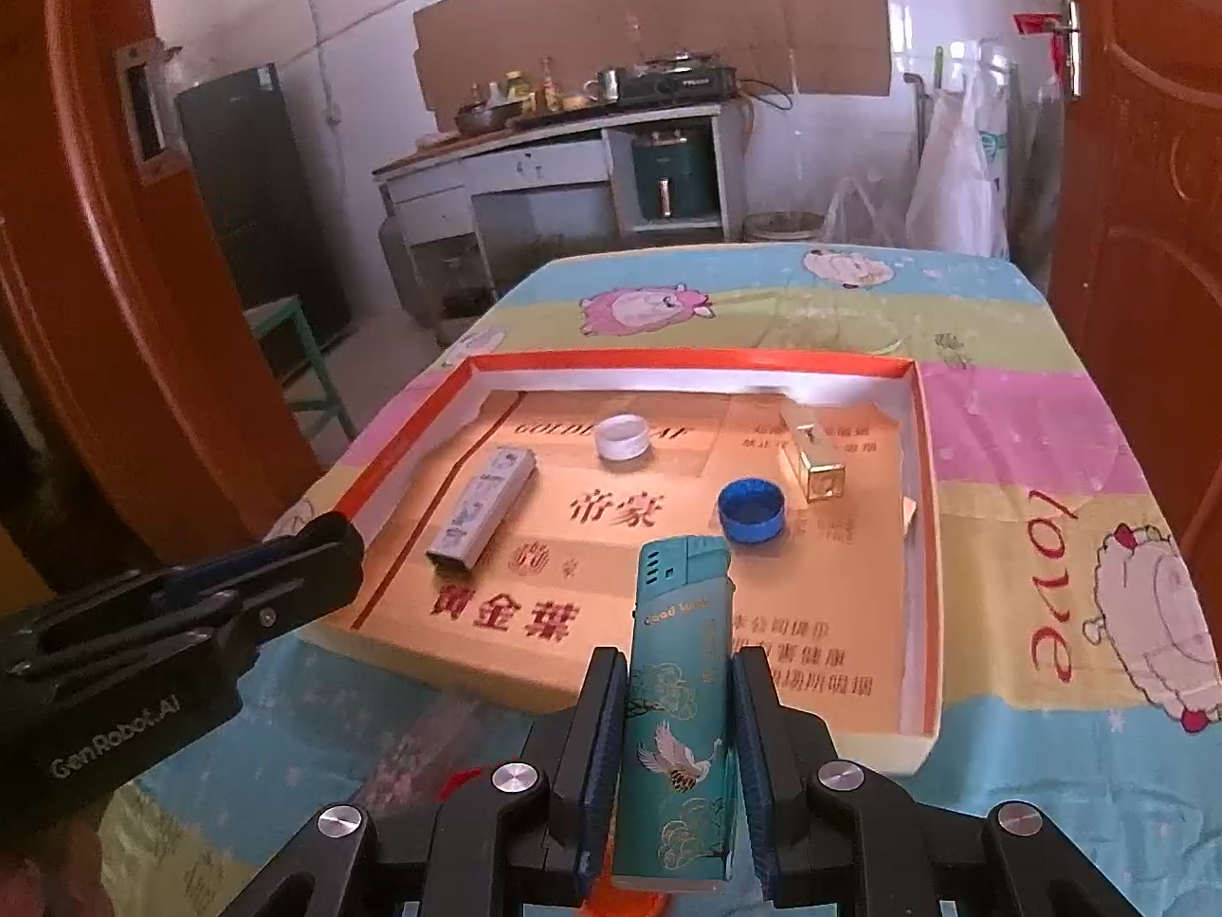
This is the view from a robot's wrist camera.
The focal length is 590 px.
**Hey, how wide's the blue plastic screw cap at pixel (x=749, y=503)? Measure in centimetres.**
About 3.1 cm

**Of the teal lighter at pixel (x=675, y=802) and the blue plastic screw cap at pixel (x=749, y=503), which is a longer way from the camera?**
The blue plastic screw cap

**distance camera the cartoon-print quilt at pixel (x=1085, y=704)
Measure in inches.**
About 7.1 in

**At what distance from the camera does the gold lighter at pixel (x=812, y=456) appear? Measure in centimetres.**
About 27.1 cm

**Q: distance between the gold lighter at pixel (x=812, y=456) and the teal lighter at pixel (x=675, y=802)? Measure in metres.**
About 0.201 m

